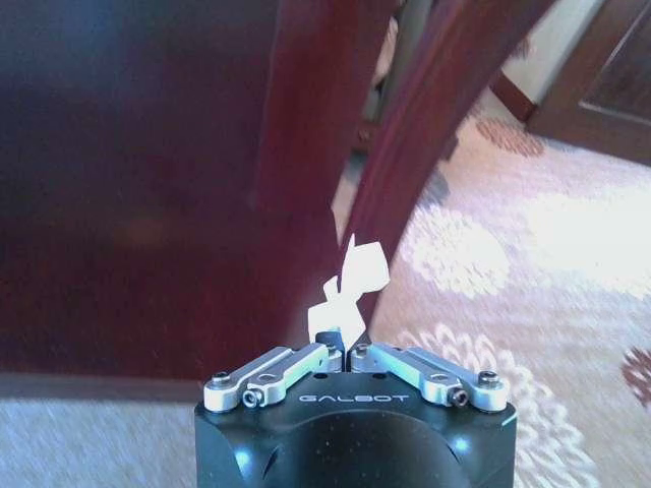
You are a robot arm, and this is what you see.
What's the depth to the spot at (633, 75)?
154.0 centimeters
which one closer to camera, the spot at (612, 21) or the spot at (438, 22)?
the spot at (438, 22)
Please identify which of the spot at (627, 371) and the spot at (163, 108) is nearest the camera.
the spot at (163, 108)
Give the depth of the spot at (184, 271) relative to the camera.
74.2 centimeters
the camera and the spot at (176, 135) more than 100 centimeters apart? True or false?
false
